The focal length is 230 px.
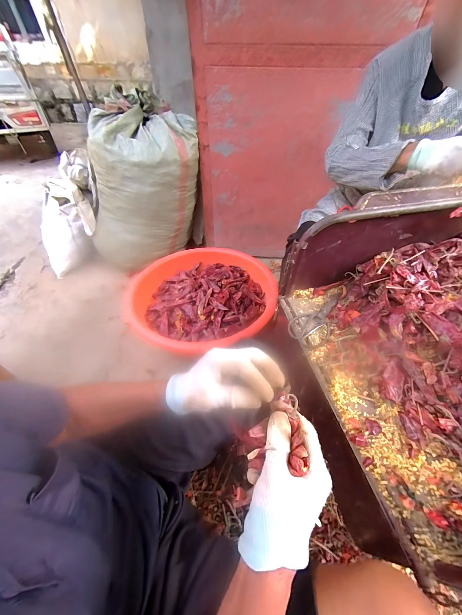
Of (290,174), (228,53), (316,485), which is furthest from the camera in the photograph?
(290,174)

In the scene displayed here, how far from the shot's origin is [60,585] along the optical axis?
0.209 m

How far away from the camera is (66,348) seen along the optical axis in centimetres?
97.5

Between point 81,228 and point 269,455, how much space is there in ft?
4.904

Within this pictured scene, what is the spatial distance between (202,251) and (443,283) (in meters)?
0.887

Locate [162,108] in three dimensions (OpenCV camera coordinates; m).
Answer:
(-0.336, -0.977, 1.109)

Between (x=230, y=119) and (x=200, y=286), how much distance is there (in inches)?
27.50

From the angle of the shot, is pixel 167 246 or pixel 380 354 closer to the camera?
pixel 380 354

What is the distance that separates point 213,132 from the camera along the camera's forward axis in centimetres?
96.3

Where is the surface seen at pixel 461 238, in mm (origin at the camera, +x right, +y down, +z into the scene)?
(607, -181, 596)

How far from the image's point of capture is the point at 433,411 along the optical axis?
418 millimetres

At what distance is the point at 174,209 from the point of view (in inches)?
43.20

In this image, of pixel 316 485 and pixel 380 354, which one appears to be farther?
pixel 380 354

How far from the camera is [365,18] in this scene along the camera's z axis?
731 mm

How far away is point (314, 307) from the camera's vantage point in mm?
602

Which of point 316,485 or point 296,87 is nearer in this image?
point 316,485

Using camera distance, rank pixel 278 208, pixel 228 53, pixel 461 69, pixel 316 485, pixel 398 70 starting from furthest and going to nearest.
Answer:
1. pixel 278 208
2. pixel 228 53
3. pixel 461 69
4. pixel 398 70
5. pixel 316 485

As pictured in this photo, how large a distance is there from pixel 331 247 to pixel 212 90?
83.2 centimetres

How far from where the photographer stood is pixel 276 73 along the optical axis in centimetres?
83.7

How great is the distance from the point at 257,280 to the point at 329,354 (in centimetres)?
60.3

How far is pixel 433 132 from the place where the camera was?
625 mm

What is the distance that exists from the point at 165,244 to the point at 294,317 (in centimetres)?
93.9

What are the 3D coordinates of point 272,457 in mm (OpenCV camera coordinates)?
(41, 149, 224)
